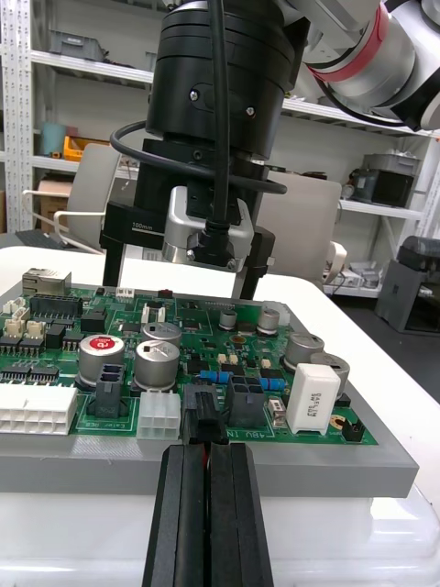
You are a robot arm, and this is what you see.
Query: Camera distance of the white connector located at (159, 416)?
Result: roughly 123 millimeters
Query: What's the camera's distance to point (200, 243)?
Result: roughly 149 millimeters
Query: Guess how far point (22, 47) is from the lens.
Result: roughly 1952 millimeters
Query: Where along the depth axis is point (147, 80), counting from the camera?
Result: roughly 2086 millimeters
